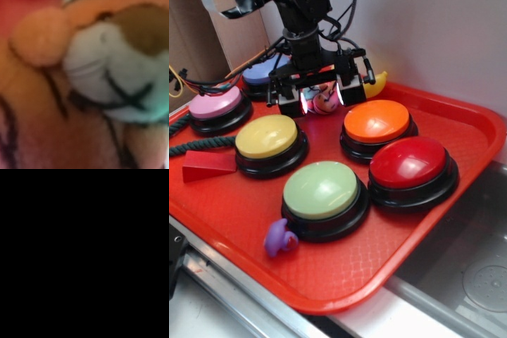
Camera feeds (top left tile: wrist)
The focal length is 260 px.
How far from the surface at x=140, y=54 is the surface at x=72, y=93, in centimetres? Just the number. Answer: 1.3
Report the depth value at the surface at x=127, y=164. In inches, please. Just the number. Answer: 1.9
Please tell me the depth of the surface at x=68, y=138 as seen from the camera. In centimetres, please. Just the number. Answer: 4.5
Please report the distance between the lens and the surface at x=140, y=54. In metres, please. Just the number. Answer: 0.042
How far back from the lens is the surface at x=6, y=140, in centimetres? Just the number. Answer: 4.6
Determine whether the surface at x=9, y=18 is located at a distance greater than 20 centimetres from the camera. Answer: No
